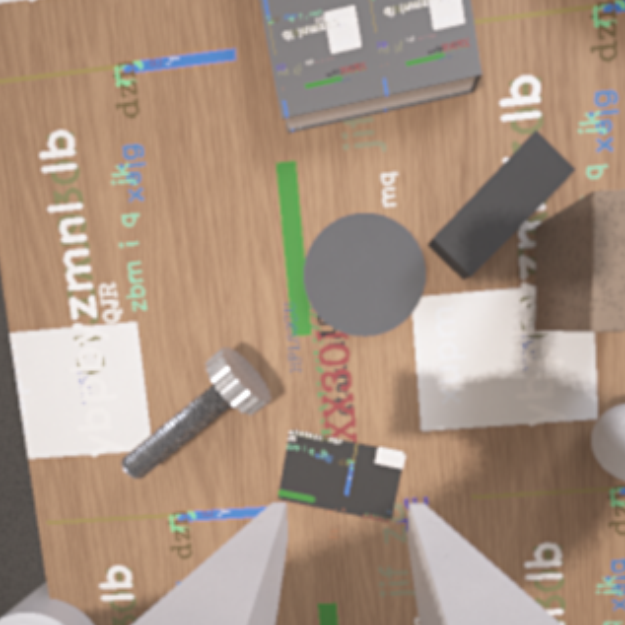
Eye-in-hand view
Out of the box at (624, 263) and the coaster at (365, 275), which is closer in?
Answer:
the box
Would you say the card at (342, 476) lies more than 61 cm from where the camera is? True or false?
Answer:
false
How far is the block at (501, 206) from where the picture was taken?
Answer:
approx. 27.0 cm
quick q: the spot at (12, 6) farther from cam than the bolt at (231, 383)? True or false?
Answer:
true
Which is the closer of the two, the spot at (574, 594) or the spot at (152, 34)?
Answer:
the spot at (574, 594)
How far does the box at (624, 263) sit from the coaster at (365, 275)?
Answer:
approx. 15.1 cm
